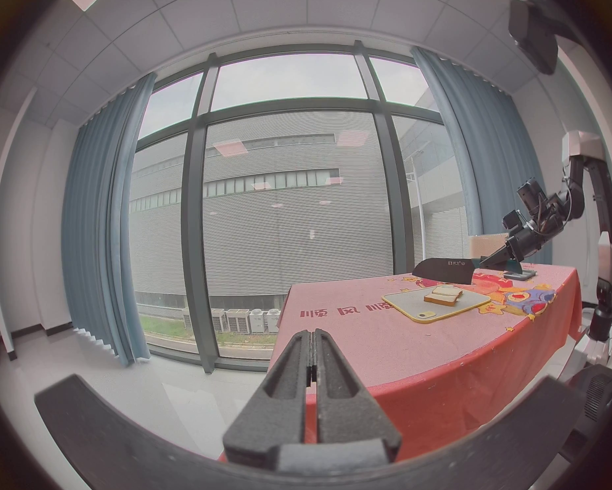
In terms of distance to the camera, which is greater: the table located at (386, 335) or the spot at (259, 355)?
The spot at (259, 355)

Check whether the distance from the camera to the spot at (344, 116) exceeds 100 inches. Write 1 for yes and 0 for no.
0

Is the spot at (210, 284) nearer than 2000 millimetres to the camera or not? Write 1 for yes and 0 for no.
1

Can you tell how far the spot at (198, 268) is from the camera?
108.0 centimetres

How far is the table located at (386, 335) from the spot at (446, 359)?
11.3 centimetres

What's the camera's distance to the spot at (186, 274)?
98.4 centimetres

